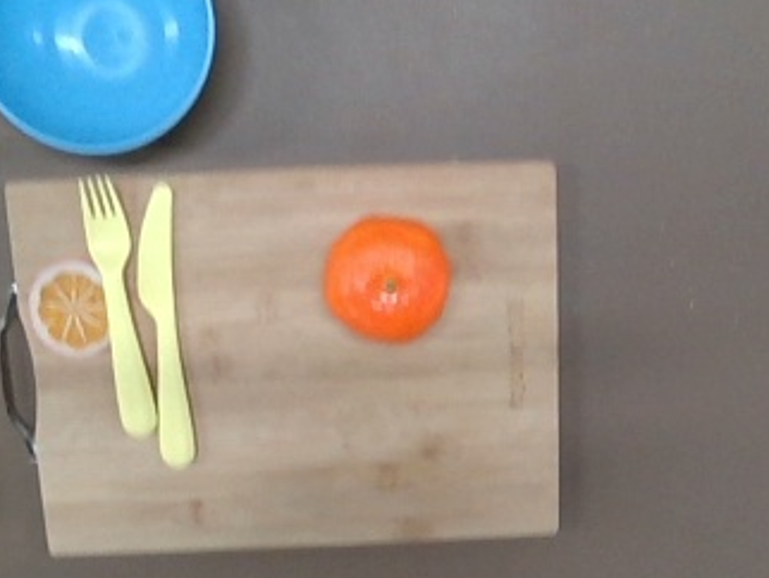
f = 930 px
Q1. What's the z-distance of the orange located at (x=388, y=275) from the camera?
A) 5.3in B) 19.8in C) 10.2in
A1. B

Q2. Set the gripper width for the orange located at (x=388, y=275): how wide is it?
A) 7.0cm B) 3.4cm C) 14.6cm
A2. A

